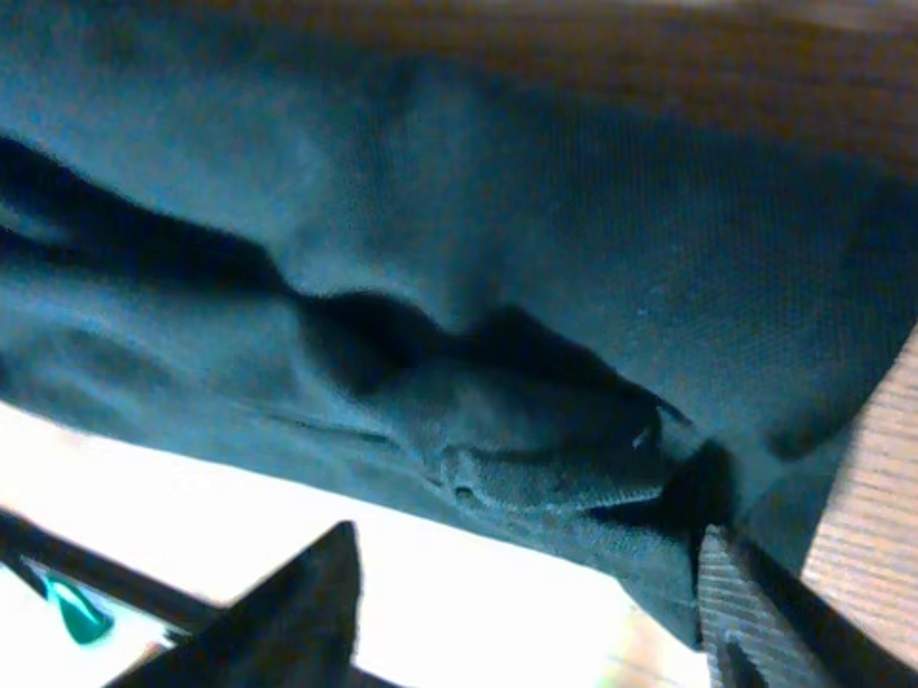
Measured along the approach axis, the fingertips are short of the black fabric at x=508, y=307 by 19mm.
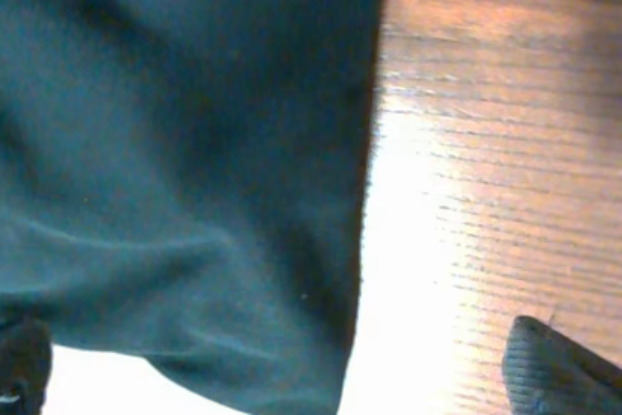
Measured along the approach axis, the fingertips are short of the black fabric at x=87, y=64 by 55mm.
